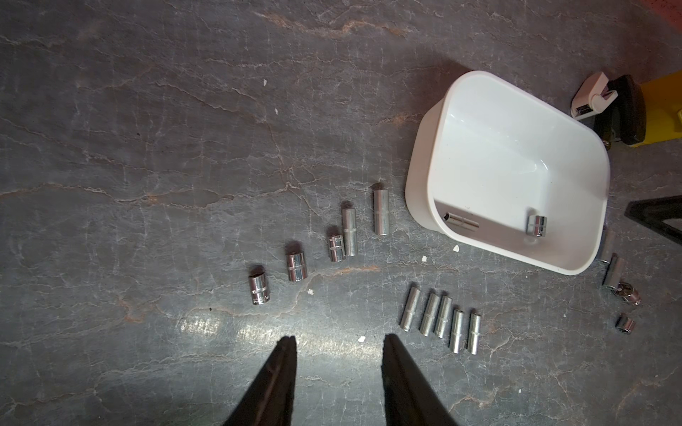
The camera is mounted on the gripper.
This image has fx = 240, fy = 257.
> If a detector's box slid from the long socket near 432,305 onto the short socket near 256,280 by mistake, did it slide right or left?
Left.
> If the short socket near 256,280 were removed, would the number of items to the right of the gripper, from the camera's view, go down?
No.
